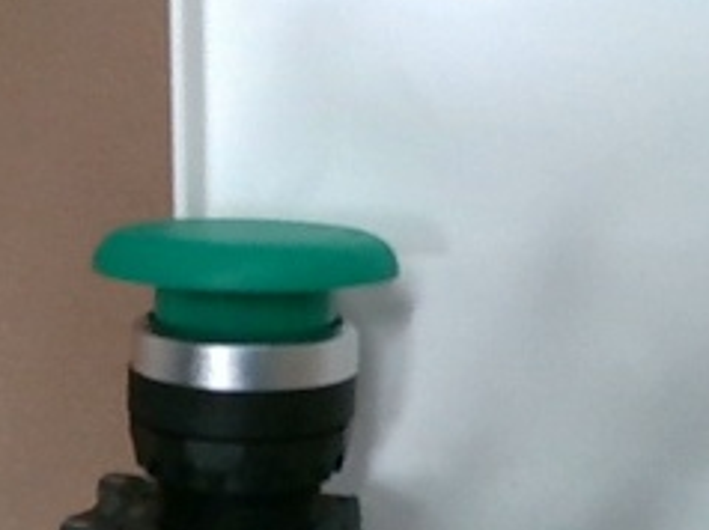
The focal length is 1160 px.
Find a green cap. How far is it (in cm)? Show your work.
Pixel: (236, 278)
Endpoints: (114, 279), (391, 279)
Apparent size = 391 - 114 = 277 px
Physical size ≈ 3.8 cm
Depth = focal length * physical size / apparent size = 1160 * 3.8 / 277 = 15.9 cm
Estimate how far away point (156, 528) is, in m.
0.149
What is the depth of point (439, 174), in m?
0.178
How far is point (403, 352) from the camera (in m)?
0.185
